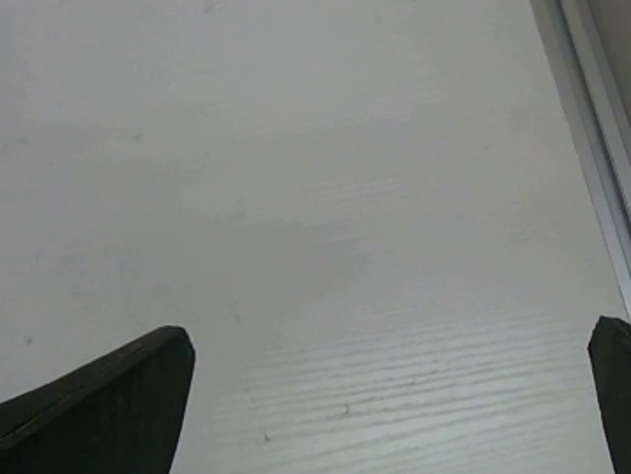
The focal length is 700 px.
Distance from camera: which is greater, pixel (121, 48) or pixel (66, 368)?
Pixel (121, 48).

What depth would a depth sensor at the camera report for pixel (149, 71)?
40.1 cm.

Estimate depth: pixel (234, 308).
34.0 cm.

Is pixel (230, 94) more distant from the camera than 20 cm? Answer yes or no.
Yes.

Where along the depth axis is pixel (600, 351), counting from the camera?
13.7 cm.

In this photo, does pixel (190, 73) lie less than 19 cm from the point the shot was taken from? Answer yes or no.
No.

Pixel (66, 368) is how far from pixel (600, 351)?
26.6 cm.

